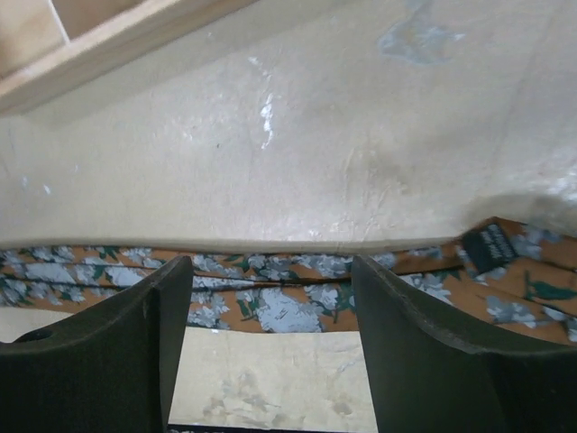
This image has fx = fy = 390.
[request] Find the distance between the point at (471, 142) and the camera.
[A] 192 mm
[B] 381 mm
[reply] [A]
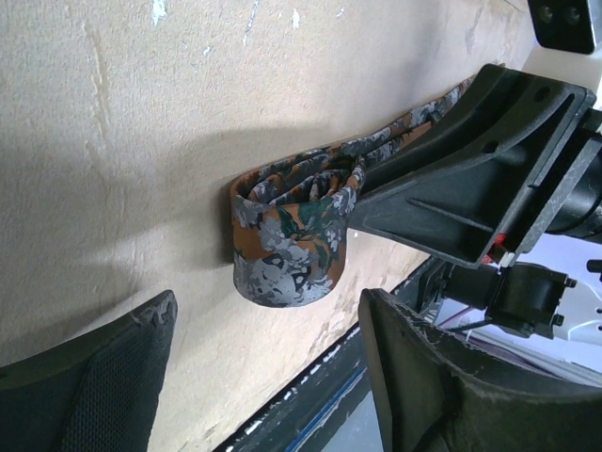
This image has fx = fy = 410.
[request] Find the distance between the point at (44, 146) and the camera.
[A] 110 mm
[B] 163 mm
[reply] [A]
